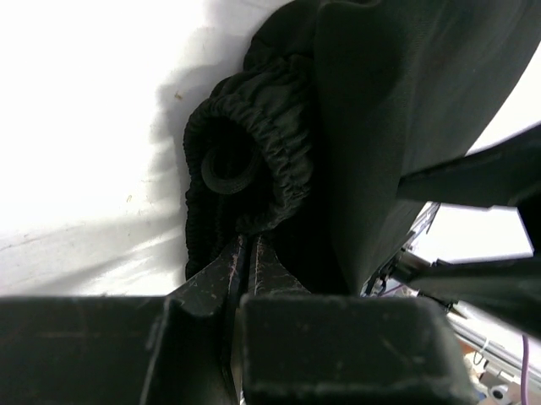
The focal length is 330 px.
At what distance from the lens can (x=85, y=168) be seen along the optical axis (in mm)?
109

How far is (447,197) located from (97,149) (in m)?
0.15

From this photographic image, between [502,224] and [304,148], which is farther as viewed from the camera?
[502,224]

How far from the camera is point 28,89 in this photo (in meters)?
0.09

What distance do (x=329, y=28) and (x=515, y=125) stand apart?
2.567 ft

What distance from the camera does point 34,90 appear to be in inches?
3.51

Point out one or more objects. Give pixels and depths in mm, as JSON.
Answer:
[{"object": "trousers", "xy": [270, 126], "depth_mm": 110}]

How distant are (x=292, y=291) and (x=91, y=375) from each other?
0.06m

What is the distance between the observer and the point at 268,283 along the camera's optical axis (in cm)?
8.9

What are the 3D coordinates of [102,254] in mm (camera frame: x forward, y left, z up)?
(128, 63, -19)

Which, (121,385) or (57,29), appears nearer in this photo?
(121,385)

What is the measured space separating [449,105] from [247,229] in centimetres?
16.5

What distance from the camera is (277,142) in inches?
4.36

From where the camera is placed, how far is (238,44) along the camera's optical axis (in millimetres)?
136

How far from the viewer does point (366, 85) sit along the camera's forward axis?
0.11 m

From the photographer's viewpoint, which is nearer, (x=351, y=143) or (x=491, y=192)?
(x=351, y=143)

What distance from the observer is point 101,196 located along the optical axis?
11.7 centimetres

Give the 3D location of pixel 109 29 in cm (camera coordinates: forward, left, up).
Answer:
(9.7, 4.6, 5.2)
